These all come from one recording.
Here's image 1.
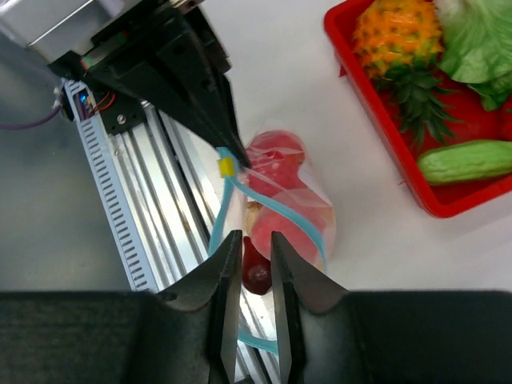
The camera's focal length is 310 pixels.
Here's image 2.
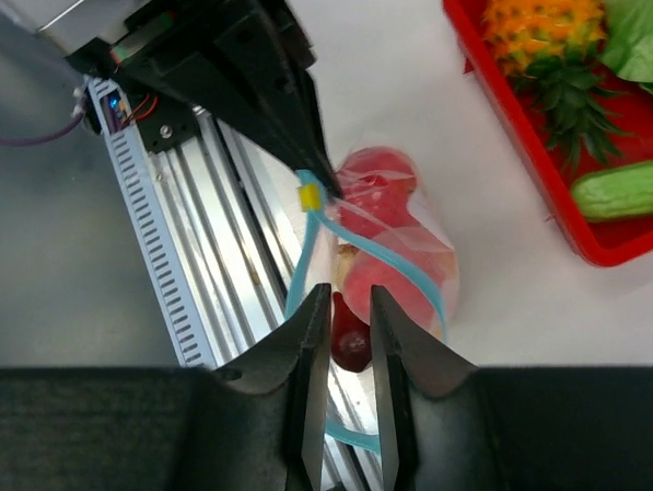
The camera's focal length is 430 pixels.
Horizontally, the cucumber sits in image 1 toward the right.
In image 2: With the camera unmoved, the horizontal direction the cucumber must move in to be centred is left.
